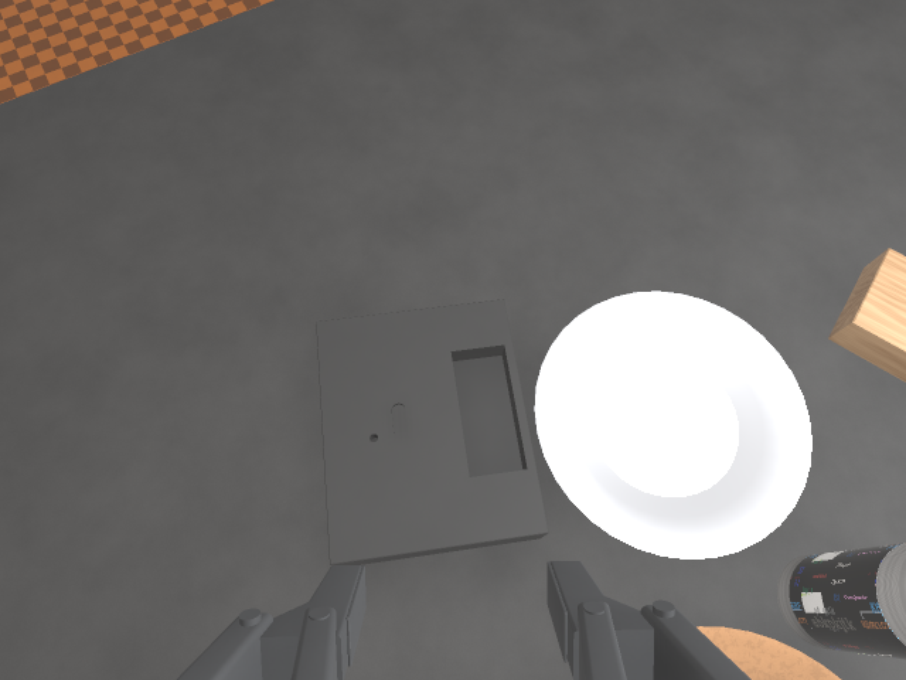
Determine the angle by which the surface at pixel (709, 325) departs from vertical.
63°.
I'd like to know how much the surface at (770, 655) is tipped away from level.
26°.
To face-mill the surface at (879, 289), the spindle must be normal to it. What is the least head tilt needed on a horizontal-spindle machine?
88°.
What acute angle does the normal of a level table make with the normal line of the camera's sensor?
23°.
